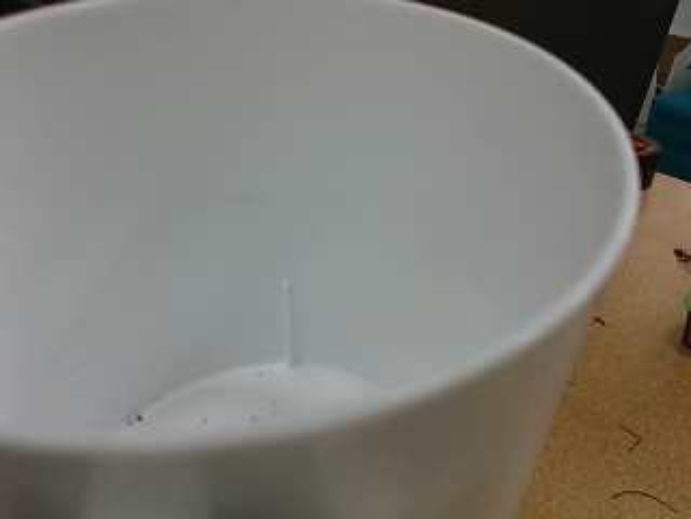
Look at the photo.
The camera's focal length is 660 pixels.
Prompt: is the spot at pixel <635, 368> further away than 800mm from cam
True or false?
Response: False

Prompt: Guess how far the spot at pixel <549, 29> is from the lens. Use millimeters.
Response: I'd say 913mm.

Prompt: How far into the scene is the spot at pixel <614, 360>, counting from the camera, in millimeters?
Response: I'd say 554mm.

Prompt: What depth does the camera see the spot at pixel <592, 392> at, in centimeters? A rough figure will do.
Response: 52cm from the camera.

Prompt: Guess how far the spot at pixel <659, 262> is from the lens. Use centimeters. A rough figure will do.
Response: Roughly 69cm.

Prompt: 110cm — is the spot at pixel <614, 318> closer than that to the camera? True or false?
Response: True

